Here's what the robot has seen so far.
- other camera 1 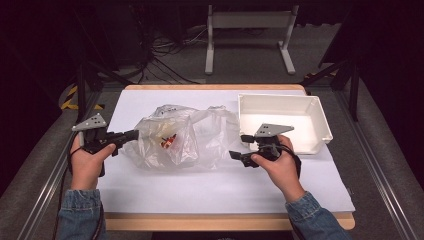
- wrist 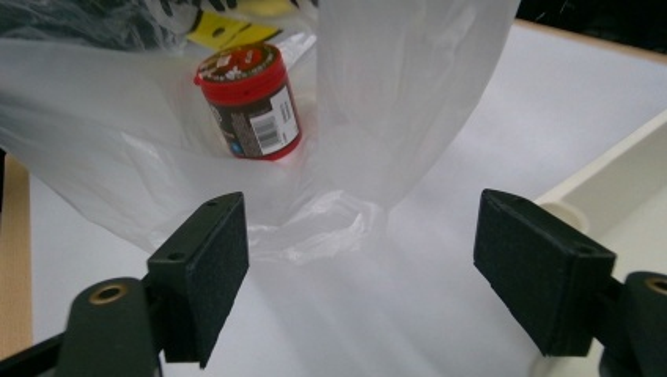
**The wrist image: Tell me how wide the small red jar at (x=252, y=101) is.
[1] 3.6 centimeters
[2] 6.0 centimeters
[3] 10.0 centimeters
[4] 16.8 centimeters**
[2]

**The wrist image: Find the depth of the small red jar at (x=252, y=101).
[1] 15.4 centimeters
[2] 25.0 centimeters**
[2]

